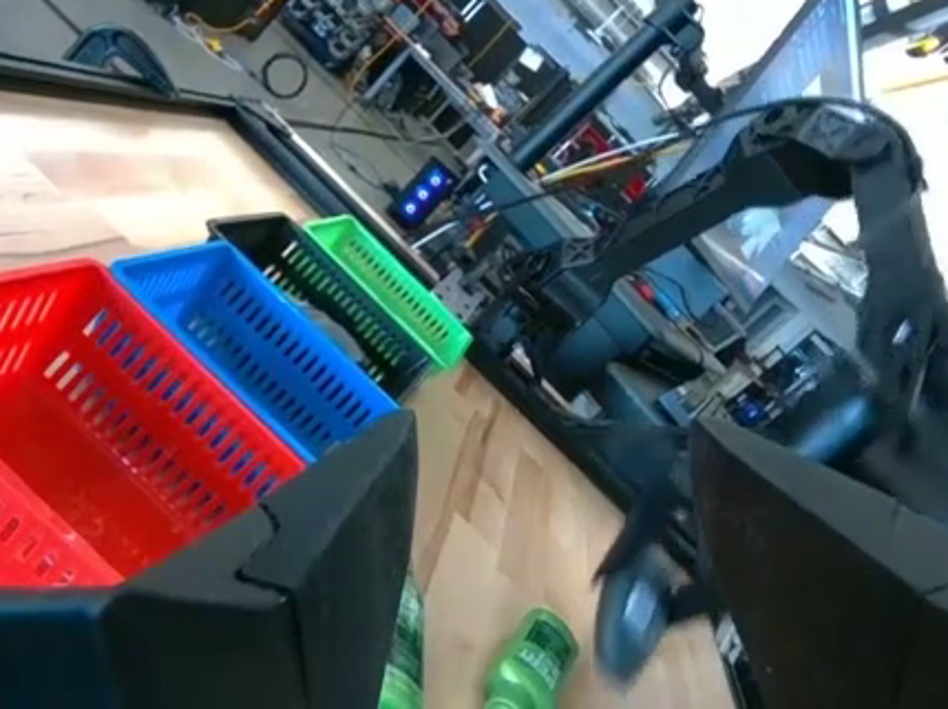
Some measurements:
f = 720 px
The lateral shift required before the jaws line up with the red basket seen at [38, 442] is 202 mm to the left.
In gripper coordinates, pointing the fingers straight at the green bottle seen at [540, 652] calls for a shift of 19 mm to the right and 279 mm down.
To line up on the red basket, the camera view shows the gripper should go down.
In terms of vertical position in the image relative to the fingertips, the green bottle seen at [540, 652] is further down.
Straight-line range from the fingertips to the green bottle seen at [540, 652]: 367 mm.
